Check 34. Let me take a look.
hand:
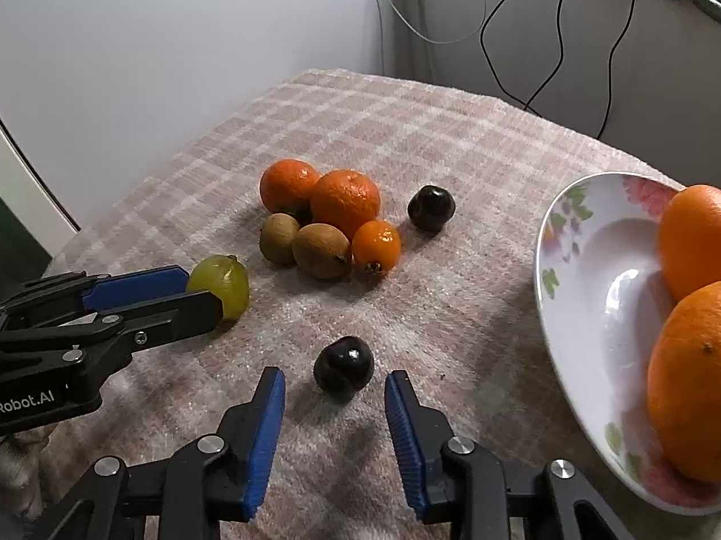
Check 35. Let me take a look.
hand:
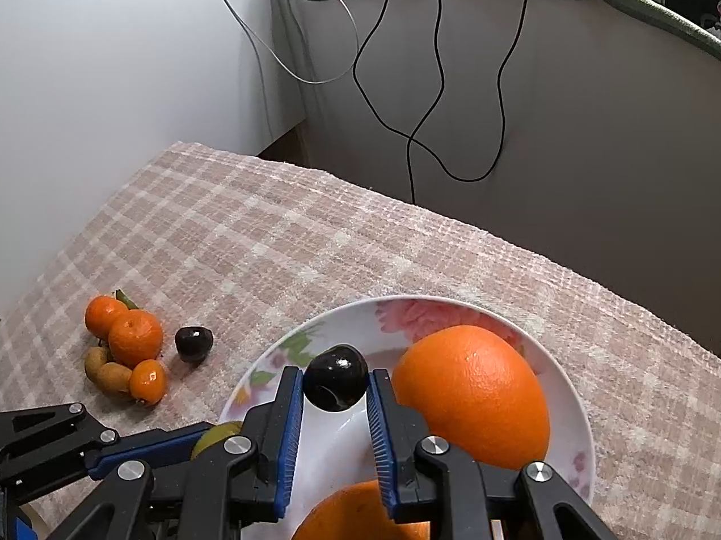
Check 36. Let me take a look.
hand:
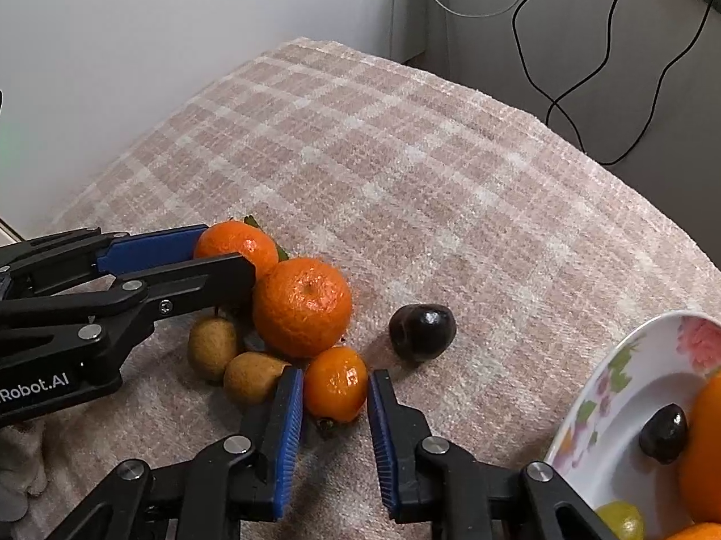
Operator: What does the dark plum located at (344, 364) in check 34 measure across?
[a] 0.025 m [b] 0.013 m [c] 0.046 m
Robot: a
